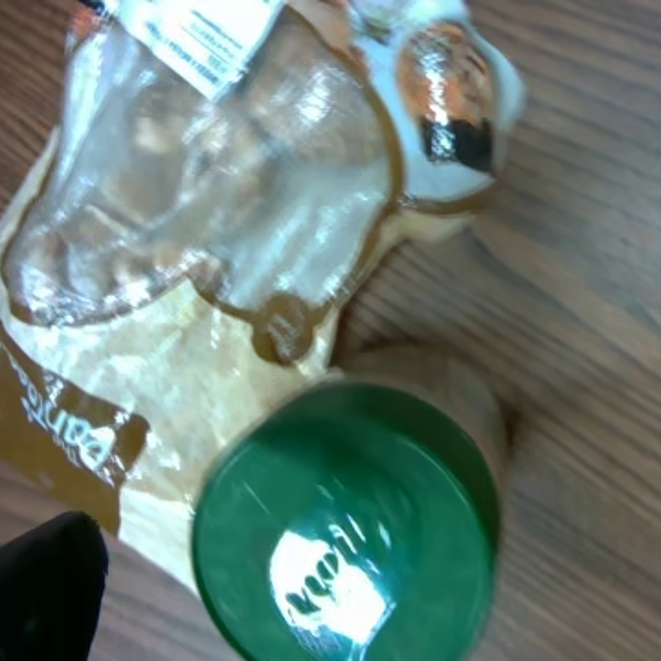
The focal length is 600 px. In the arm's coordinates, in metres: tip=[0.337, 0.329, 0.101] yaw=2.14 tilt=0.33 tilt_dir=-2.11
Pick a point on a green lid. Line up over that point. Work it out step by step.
Green lid: at (346, 526)
Going straight down, the gripper lands at: (428, 490)
Error right in the image ≈ -0.017 m
Error up in the image ≈ -0.008 m
Image right, in the arm's axes = (cos(yaw), sin(yaw)) = (cos(2.14), sin(2.14)) = (-0.539, 0.842)
Image up, in the arm's axes = (-sin(yaw), cos(yaw)) = (-0.842, -0.539)
Move = error right × image right + error up × image up = -0.017 × (-0.539, 0.842) + (-0.008) × (-0.842, -0.539) = (0.016, -0.010) m
Target = tip + move = (0.337, 0.329) + (0.016, -0.010) = (0.353, 0.319) m
Distance to move = √(0.016² + (-0.010)²) = 0.019 m
Lined up already (within 0.02 m)? 0.019 < 0.02, so yes
